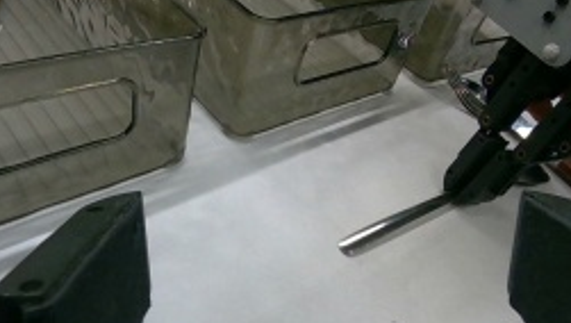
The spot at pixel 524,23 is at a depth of 0.218 m.
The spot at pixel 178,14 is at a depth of 0.227 m.
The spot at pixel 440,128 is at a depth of 0.349 m.
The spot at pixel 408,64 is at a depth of 0.390 m.
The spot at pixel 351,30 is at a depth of 0.284 m.
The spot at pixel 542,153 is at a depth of 0.250 m.
